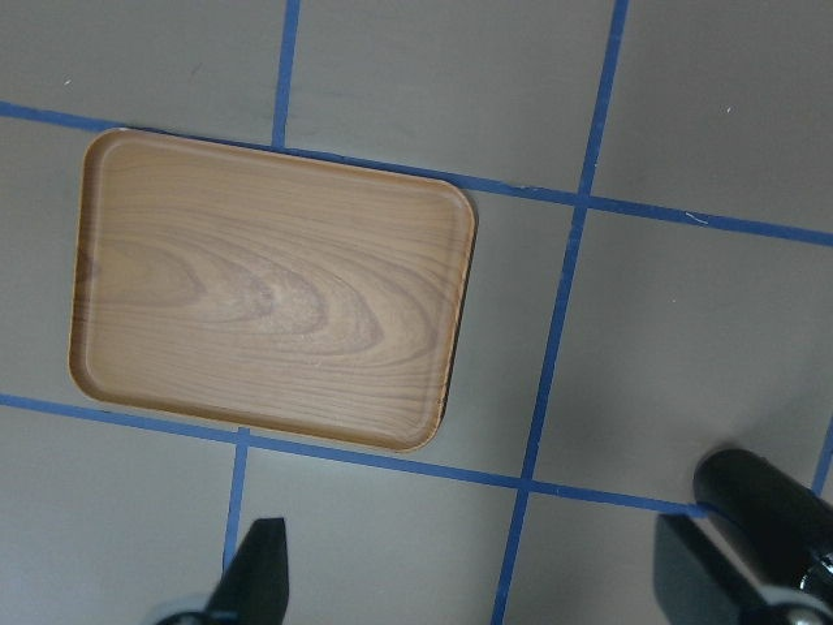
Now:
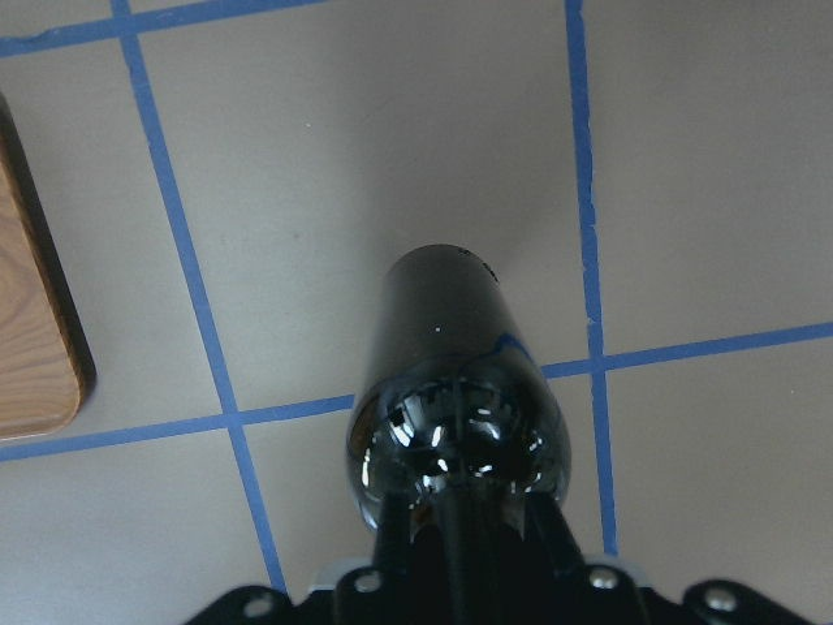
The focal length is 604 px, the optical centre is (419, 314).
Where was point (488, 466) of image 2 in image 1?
out of view
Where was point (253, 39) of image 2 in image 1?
[661, 237]
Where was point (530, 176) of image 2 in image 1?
[807, 382]
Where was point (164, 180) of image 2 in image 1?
[559, 304]
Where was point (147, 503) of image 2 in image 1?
[430, 527]
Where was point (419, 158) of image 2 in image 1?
[738, 346]
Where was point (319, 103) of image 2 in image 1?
[686, 290]
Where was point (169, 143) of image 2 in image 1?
[575, 282]
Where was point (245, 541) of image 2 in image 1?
[489, 581]
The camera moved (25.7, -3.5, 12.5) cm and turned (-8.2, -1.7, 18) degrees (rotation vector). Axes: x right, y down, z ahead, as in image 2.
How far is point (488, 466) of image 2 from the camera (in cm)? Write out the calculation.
In image 1: out of view, so can't triangulate
Depth ≈ 16.3 cm
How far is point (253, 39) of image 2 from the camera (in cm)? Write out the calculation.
In image 1: (661, 237)
Lens distortion: small
With the camera's turn undone = (661, 237) rotated by (8.2, 1.7, -18) degrees = (640, 68)
Parallax in x = 640 - 253 = 387 px
Pixels from centre = 640 - 419 = 221 px
Depth = (focal length · move right - pixels from centre · move ahead) / parallax = (604 · 25.7 - 221 · 12.5) / 387 = (15522.8 - 2762.5) / 387 = 12760.3 / 387 = 33.0 cm
